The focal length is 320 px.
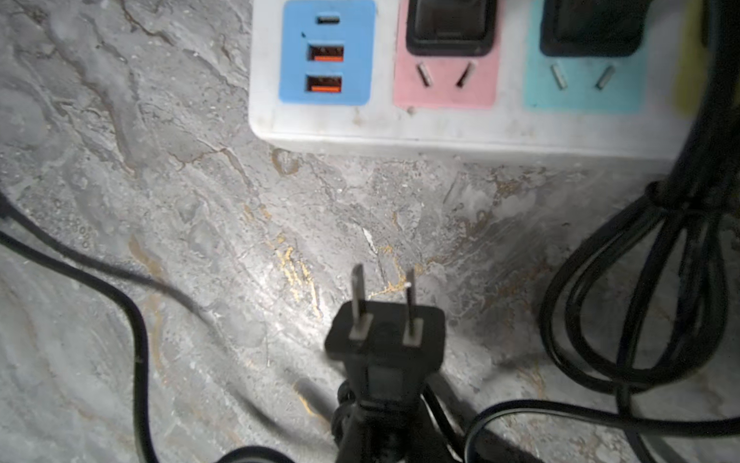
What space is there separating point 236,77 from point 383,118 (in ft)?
0.286

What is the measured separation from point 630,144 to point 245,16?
0.165m

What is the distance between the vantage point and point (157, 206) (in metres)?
0.173

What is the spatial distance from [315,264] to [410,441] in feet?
0.291

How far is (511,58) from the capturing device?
10.1 cm

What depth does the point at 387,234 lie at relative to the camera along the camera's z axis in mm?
144

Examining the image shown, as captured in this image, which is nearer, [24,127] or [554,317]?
[554,317]

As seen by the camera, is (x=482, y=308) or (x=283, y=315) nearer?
(x=482, y=308)

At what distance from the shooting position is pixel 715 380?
0.377 ft

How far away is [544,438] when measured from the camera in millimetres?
131

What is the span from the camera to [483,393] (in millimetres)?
137

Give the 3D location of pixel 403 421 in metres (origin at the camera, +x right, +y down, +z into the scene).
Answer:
(0.009, 0.045, 0.081)

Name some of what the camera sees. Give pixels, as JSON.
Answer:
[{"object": "plug", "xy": [385, 336]}]

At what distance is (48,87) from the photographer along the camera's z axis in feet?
0.608

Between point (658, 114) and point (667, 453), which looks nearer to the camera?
point (658, 114)

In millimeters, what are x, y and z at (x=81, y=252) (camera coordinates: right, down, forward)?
(-155, 11, 186)

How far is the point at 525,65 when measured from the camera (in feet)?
0.327

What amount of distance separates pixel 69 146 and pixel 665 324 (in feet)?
0.958
